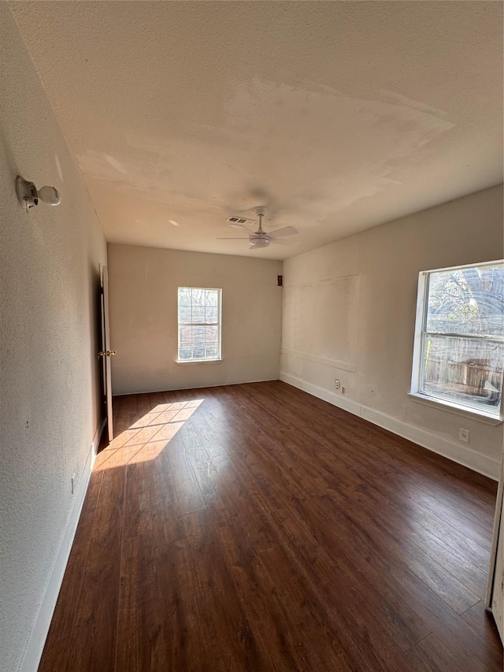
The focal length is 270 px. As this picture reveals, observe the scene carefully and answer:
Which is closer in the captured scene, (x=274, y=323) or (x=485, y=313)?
(x=485, y=313)

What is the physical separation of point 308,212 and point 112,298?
11.5 ft

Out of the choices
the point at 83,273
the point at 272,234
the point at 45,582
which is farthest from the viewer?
the point at 272,234

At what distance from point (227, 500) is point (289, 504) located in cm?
48

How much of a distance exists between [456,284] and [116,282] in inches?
190

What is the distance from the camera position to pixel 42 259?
130 centimetres

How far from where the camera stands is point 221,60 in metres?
1.24

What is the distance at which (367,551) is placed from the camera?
1657 millimetres

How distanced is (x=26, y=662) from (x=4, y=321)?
127cm

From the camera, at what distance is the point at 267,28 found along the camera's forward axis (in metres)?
1.10

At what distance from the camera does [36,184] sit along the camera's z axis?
1.27 m

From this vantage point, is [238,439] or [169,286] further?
[169,286]

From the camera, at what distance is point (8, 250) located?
96cm

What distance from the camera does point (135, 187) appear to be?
250 centimetres

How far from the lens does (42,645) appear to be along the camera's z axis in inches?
44.9

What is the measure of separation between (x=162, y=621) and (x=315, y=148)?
288 cm

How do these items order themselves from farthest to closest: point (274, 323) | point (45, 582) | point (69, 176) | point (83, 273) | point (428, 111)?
point (274, 323)
point (83, 273)
point (69, 176)
point (428, 111)
point (45, 582)

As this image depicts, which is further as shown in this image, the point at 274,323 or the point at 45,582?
the point at 274,323

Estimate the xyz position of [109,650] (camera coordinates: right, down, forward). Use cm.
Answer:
(-61, 135, 115)

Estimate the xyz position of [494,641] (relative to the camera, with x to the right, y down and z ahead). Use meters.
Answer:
(1.11, 1.39, 1.22)

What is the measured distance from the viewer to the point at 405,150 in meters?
1.88

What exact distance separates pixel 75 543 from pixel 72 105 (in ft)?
8.62

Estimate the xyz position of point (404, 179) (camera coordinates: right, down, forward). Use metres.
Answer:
(1.31, -1.34, 2.29)
